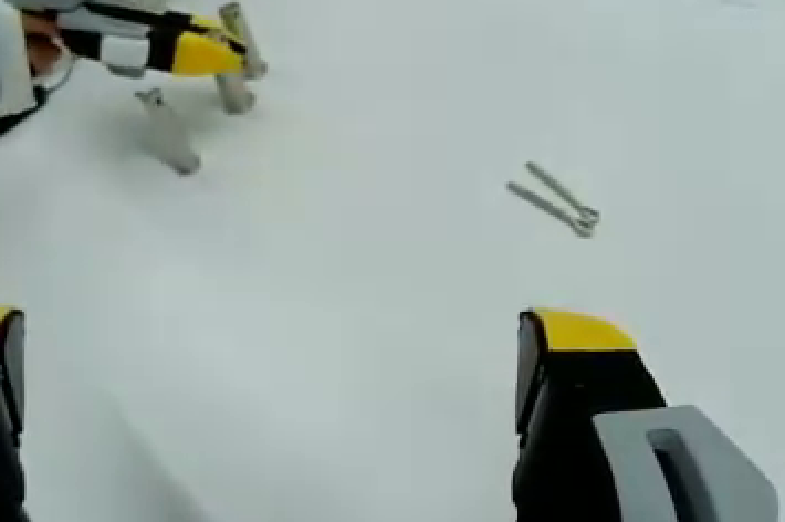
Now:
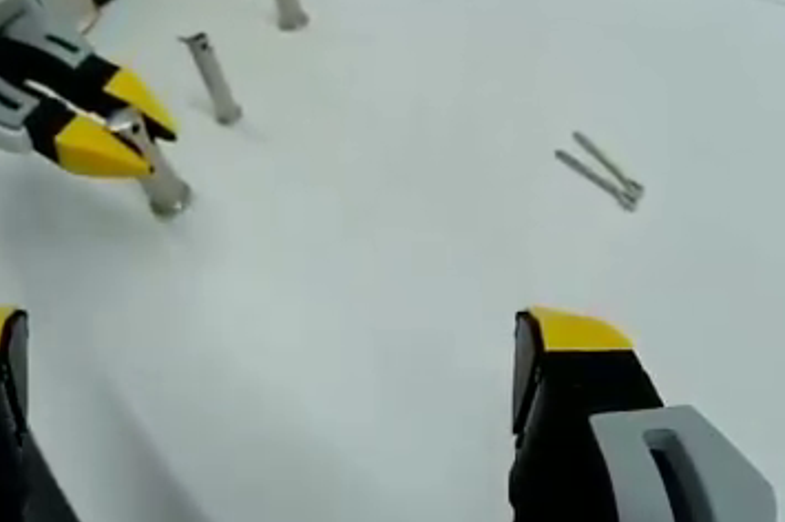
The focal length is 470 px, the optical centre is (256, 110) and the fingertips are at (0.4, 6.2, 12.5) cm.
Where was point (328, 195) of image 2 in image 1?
[287, 239]
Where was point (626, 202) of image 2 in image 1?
[581, 228]
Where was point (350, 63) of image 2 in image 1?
[310, 108]
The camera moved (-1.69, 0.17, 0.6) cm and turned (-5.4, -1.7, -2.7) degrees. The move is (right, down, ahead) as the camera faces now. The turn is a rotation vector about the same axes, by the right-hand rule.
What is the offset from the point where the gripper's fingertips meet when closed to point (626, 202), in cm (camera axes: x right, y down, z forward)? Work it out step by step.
In image 1: (581, 228)
Lens distortion: too large to triangulate
Estimated depth ~ 16.7 cm
Right of the camera ~ 17.4 cm
Down from the camera ~ 4.3 cm
Offset = (right, down, depth) - fingertips = (17.4, 4.3, 16.7) - (0.4, 6.2, 12.5) = (17.0, -1.9, 4.2) cm
Is that point where the fingertips would close? no
